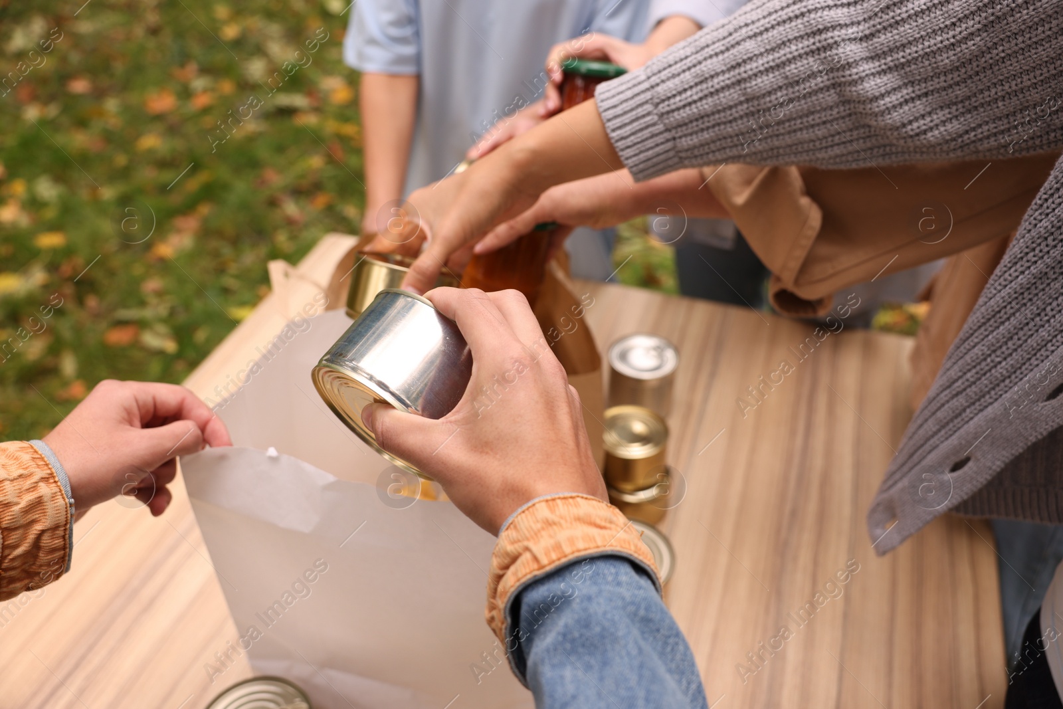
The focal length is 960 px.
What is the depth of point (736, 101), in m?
0.624
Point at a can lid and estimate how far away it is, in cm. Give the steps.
Pixel: (353, 400)
Opposite edges: (321, 359), (428, 478)
Size in pixels = sqrt((428 - 321)^2 + (478 - 359)^2) = 160 px
Real size: about 9.0 cm
Depth = focal length * real size / size in pixels = 960 * 9.0 / 160 = 54.0 cm
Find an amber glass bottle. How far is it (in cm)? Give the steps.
Pixel: (513, 265)
Opposite edges: (462, 287), (556, 228)
Size in pixels = sqrt((556 - 462)^2 + (287 - 228)^2) = 111 px
Real size: about 8.2 cm
Depth = focal length * real size / size in pixels = 960 * 8.2 / 111 = 70.9 cm
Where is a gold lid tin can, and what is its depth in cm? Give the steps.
Pixel: (394, 365)
Opposite edges: (327, 403), (456, 329)
Size in pixels = sqrt((456 - 327)^2 + (403 - 329)^2) = 149 px
Real size: about 7.9 cm
Depth = focal length * real size / size in pixels = 960 * 7.9 / 149 = 50.9 cm
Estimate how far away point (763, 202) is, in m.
0.731
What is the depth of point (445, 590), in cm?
56.1
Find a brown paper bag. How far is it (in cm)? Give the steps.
Pixel: (547, 313)
Opposite edges: (276, 266), (598, 358)
Size in pixels = sqrt((598 - 276)^2 + (358 - 266)^2) = 335 px
Real size: about 24.9 cm
Depth = focal length * real size / size in pixels = 960 * 24.9 / 335 = 71.4 cm
